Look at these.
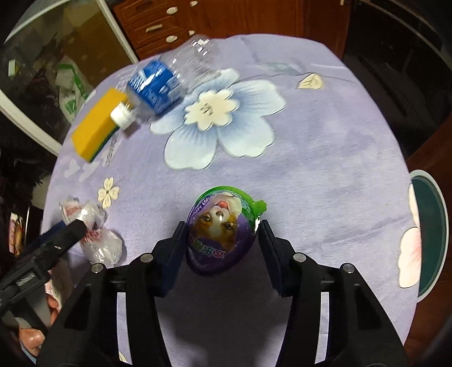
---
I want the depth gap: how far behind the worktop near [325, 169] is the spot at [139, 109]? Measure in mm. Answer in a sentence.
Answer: It's 39 mm farther away.
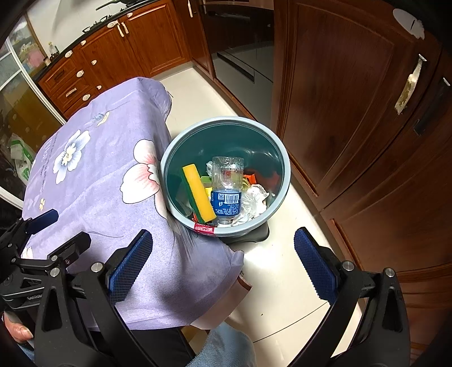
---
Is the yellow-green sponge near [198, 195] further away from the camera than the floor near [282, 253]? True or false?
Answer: False
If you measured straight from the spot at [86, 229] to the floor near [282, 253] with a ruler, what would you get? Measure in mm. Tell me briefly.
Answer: Best guess: 628 mm.
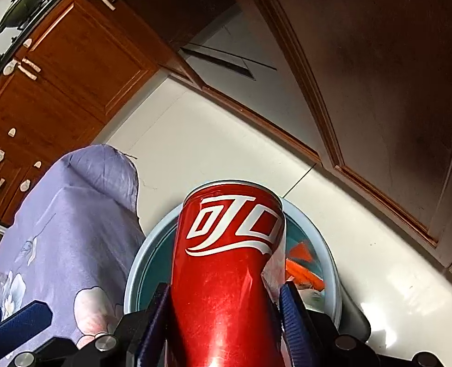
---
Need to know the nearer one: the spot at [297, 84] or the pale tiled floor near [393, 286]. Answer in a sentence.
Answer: The spot at [297, 84] is closest.
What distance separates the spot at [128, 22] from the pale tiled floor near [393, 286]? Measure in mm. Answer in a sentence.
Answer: It's about 1203 mm.
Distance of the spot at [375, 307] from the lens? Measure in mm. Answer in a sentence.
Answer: It's roughly 512 mm from the lens.
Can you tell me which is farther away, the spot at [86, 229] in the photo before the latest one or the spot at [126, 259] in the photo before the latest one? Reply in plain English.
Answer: The spot at [86, 229] in the photo before the latest one, by depth.
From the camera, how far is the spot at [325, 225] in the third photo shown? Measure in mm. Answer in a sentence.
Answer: The camera is 666 mm from the spot at [325, 225] in the third photo shown.
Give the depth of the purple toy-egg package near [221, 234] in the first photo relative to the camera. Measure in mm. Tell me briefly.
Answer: 102 mm.
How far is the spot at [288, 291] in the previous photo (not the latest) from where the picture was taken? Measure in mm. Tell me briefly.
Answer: Roughly 530 mm.
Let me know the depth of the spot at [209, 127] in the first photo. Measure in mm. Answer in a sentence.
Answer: It's roughly 180 mm from the lens.
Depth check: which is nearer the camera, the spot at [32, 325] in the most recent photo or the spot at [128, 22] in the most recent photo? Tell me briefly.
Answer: the spot at [32, 325] in the most recent photo
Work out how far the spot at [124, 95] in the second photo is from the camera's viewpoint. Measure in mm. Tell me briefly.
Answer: About 373 mm.
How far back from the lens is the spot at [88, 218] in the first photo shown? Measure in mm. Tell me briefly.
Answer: 142 mm, roughly.
